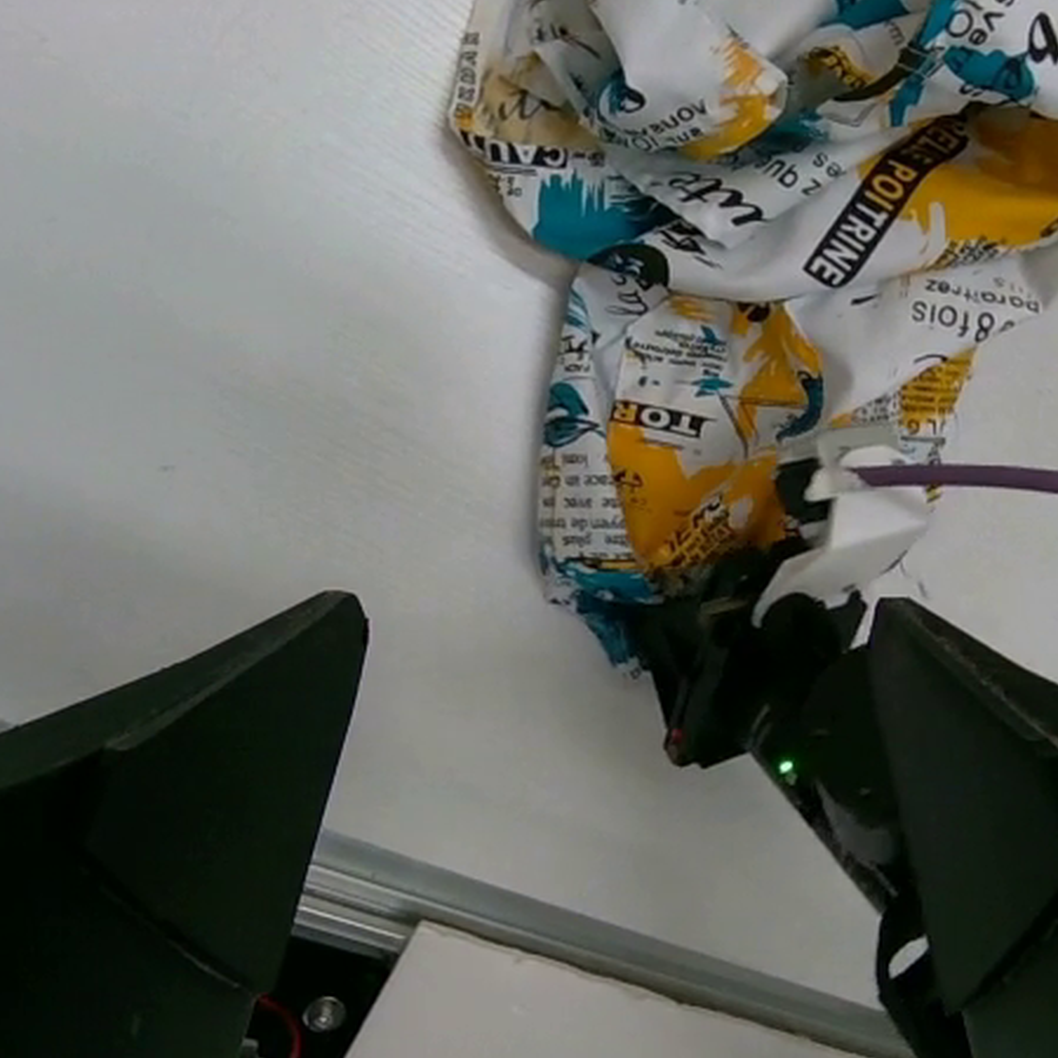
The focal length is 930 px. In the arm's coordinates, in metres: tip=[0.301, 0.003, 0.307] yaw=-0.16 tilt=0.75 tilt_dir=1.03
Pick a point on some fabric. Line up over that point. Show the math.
Fabric: pixel (821, 161)
Going straight down, the gripper lands at: (440, 425)
Error right in the image ≈ 0.138 m
Error up in the image ≈ 0.106 m
Image right, in the arm's axes = (cos(yaw), sin(yaw)) = (cos(-0.16), sin(-0.16)) = (0.987, -0.159)
Image up, in the arm's axes = (-sin(yaw), cos(yaw)) = (0.159, 0.987)
Move = error right × image right + error up × image up = 0.138 × (0.987, -0.159) + 0.106 × (0.159, 0.987) = (0.153, 0.083) m
Target = tip + move = (0.301, 0.003) + (0.153, 0.083) = (0.454, 0.086) m
Length of the move = √(0.153² + 0.083²) = 0.174 m
Already lined up (within 0.02 m)? 0.174 ≥ 0.02, so no
